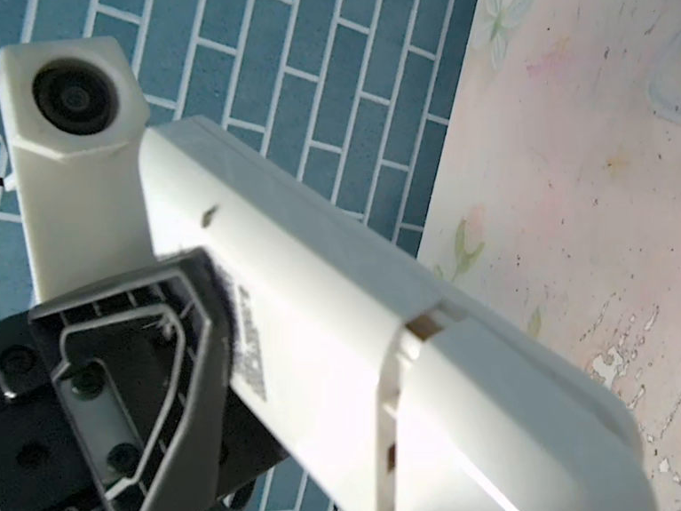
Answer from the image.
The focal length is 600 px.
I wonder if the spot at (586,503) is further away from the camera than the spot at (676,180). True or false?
false

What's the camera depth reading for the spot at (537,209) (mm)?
458 mm

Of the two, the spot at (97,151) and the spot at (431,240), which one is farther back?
the spot at (431,240)

